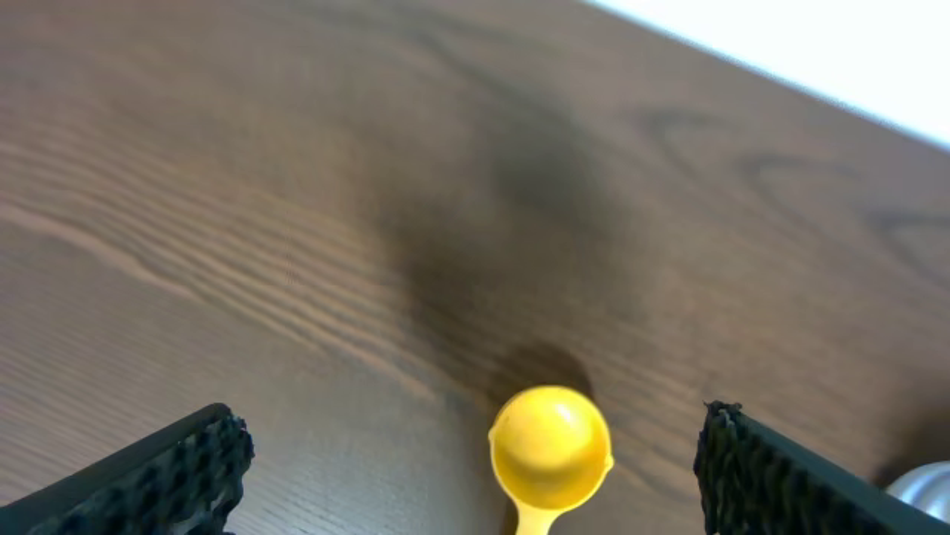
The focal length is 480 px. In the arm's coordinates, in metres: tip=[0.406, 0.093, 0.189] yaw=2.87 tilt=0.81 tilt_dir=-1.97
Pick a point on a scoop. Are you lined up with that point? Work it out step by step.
Scoop: pixel (549, 436)
Going straight down, the gripper lands at: (429, 441)
Error right in the picture ~ 0.067 m
Error up in the picture ~ 0.004 m
Picture right, in the arm's axes = (cos(yaw), sin(yaw)) = (cos(2.87), sin(2.87)) = (-0.963, 0.268)
Picture up, in the arm's axes = (-sin(yaw), cos(yaw)) = (-0.268, -0.963)
Move = error right * picture right + error up * picture up = 0.067 * (-0.963, 0.268) + 0.004 * (-0.268, -0.963) = (-0.066, 0.014) m
Target = tip + move = (0.406, 0.093) + (-0.066, 0.014) = (0.340, 0.107) m
Distance to move = sqrt((-0.066)**2 + 0.014**2) = 0.067 m
Lined up (within 0.02 m)? 0.067 >= 0.02, so no
